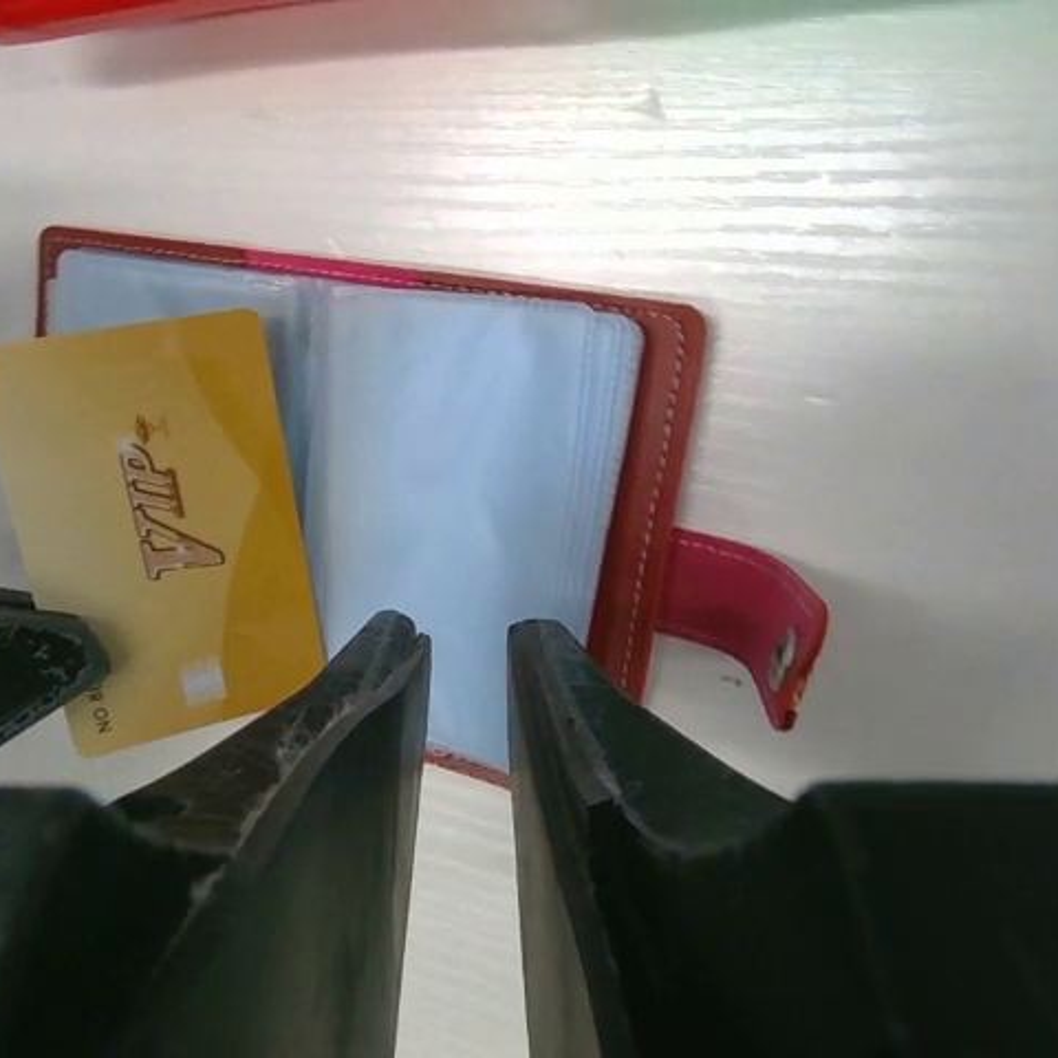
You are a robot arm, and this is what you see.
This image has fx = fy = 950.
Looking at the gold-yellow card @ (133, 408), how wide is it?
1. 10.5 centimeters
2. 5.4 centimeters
2

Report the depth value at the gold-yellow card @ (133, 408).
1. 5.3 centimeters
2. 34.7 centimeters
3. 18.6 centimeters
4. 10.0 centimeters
3

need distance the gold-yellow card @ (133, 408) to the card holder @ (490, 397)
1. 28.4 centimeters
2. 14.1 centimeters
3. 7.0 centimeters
3

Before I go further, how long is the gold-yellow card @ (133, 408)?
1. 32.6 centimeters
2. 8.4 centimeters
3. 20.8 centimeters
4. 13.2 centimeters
2

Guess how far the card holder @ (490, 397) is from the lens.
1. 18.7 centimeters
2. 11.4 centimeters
1

